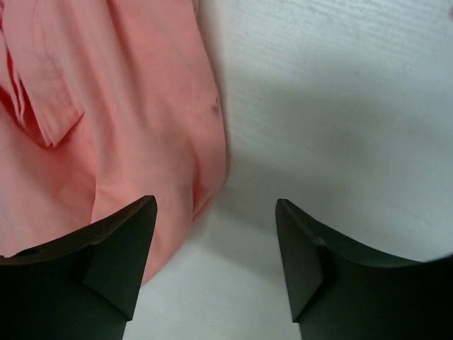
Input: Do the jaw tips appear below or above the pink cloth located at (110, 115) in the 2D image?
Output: The jaw tips appear below the pink cloth located at (110, 115) in the 2D image.
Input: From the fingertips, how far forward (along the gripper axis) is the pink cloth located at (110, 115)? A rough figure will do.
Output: Along where the gripper points, the separation between its tips and the pink cloth located at (110, 115) is 7 centimeters.
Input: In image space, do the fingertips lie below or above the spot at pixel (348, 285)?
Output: The fingertips appear above the spot at pixel (348, 285) in the image.
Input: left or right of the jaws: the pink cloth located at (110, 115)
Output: Relative to the end effector, the pink cloth located at (110, 115) falls on the left.
